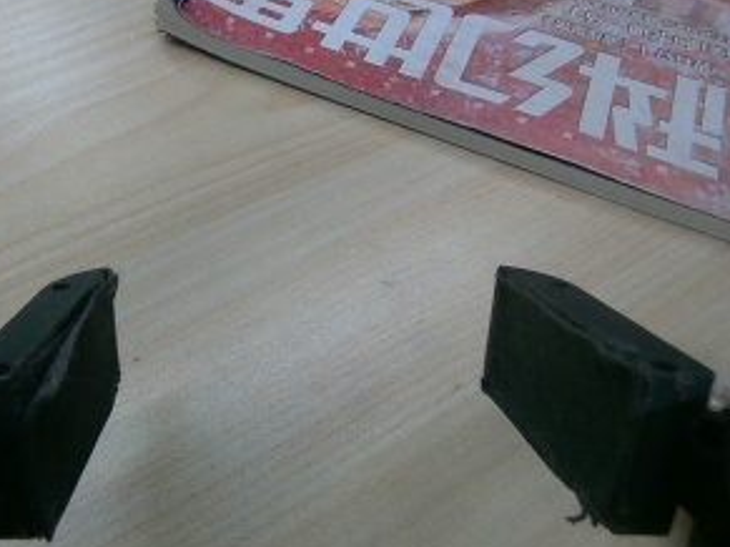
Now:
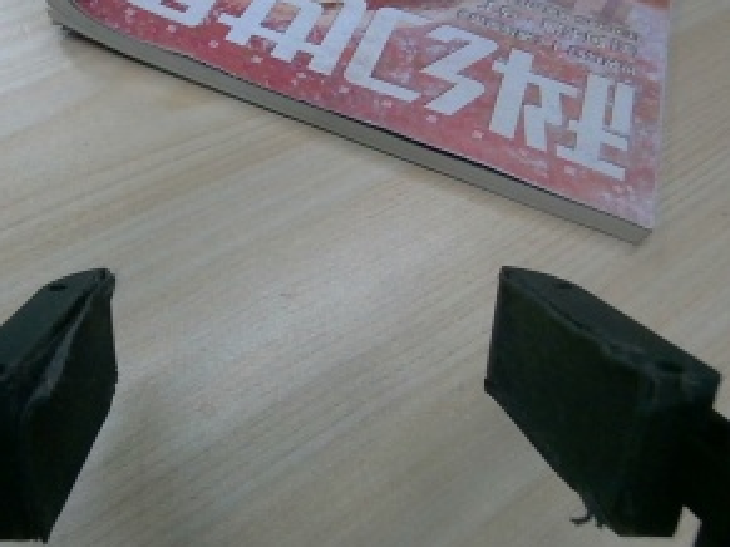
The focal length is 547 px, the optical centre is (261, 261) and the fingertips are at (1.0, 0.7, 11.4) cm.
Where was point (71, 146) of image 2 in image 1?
[178, 144]
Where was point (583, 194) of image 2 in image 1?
[675, 192]
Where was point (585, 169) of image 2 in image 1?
[678, 168]
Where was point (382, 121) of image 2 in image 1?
[473, 122]
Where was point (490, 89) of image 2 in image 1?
[578, 91]
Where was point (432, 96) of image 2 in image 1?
[521, 98]
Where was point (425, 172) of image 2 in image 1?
[515, 171]
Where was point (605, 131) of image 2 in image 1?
[697, 132]
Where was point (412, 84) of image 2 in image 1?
[501, 86]
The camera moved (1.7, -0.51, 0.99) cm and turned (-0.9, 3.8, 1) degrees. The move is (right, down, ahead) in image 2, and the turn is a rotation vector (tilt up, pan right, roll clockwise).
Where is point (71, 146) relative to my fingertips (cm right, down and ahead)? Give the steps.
In image 1: (178, 144)
Lens distortion: small
Corrected for the turn = (178, 144) rotated by (0.9, -3.8, -1) degrees = (138, 135)
Parallax in x = 138 - 71 = 67 px
Pixels from centre = 138 - 261 = -123 px
Depth = (focal length × move right - pixels from centre × move ahead) / parallax = (547 × 1.7 - (-123) × 0.99) / 67 = (929.9 - (-121.77)) / 67 = 1051.67 / 67 = 15.7 cm
Right of the camera = (x - centre x) × depth / focal length = (71 - 261) × 15.7 / 547 = -5.5 cm
Down from the camera = (y - centre y) × depth / focal length = (146 - 261) × 15.7 / 547 = -3.3 cm
Offset = (right, down, depth) - fingertips = (-5.5, -3.3, 15.7) - (1.0, 0.7, 11.4) = (-6.5, -4.0, 4.3) cm
Between the fingers? no
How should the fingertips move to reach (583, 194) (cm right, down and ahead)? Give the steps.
In image 1: (675, 192)
Lens distortion: small
Corrected for the turn = (675, 192) rotated by (0.9, -3.8, -1) degrees = (620, 180)
Parallax in x = 620 - 583 = 37 px
Pixels from centre = 620 - 261 = 359 px
Depth = (focal length × move right - pixels from centre × move ahead) / parallax = (547 × 1.7 - 359 × 0.99) / 37 = (929.9 - 355.41) / 37 = 574.49 / 37 = 15.5 cm
Right of the camera = (x - centre x) × depth / focal length = (583 - 261) × 15.5 / 547 = 9.1 cm
Down from the camera = (y - centre y) × depth / focal length = (194 - 261) × 15.5 / 547 = -1.9 cm
Offset = (right, down, depth) - fingertips = (9.1, -1.9, 15.5) - (1.0, 0.7, 11.4) = (8.1, -2.6, 4.1) cm
Between the fingers? no
